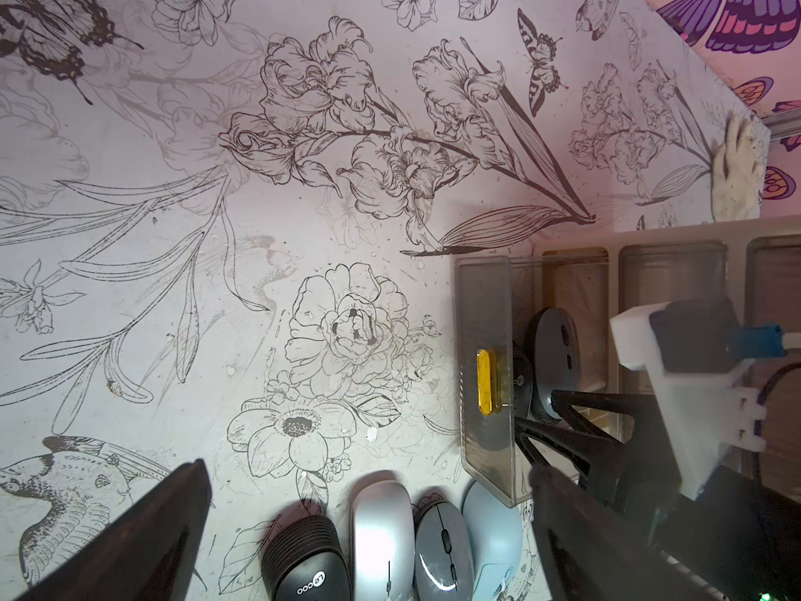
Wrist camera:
Forward gap along the approach axis between gripper tips and the glossy dark grey oval mouse at (x=444, y=556), in centimetres?
Approximately 11 cm.
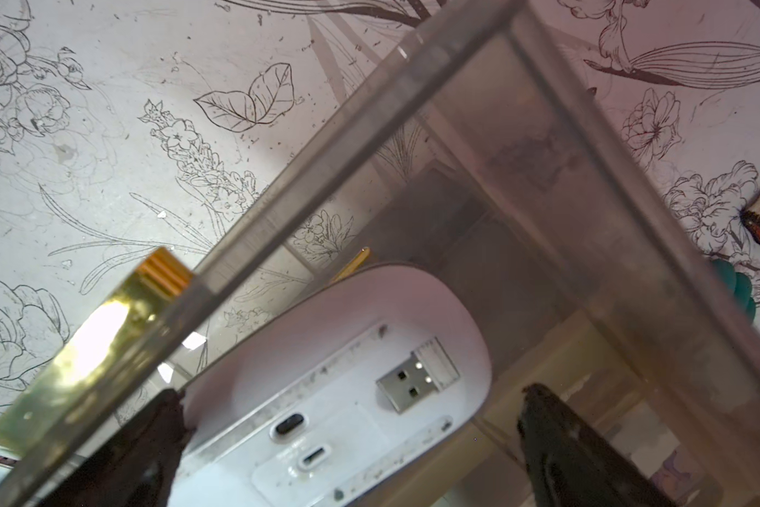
Forward gap along the approach axis between gripper tips and the teal glove, in centimetres?
Approximately 21 cm.
